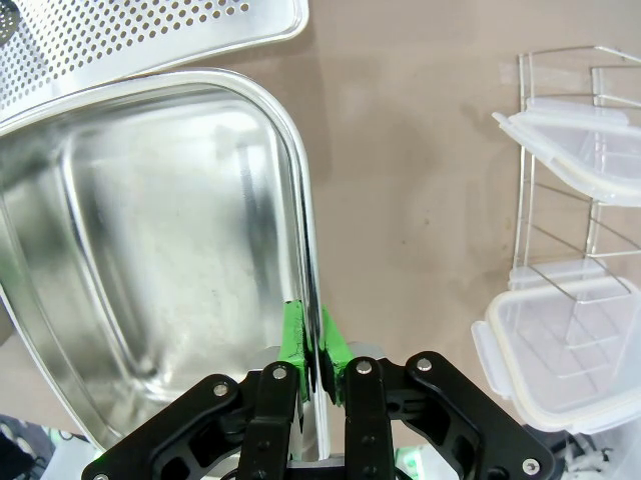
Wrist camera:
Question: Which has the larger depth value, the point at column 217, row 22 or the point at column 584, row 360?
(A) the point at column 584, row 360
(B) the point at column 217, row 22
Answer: A

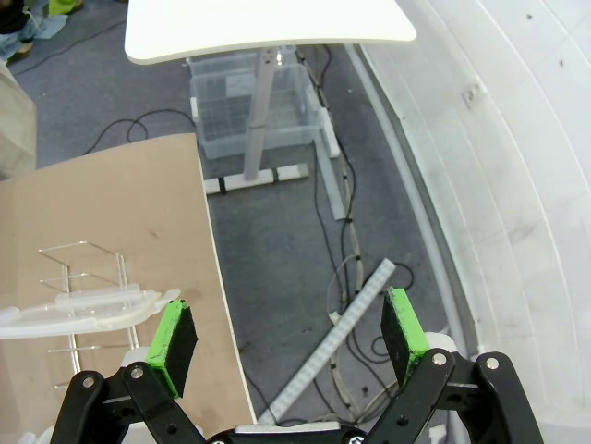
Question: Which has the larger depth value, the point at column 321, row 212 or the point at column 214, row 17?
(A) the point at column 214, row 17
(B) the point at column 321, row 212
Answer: B

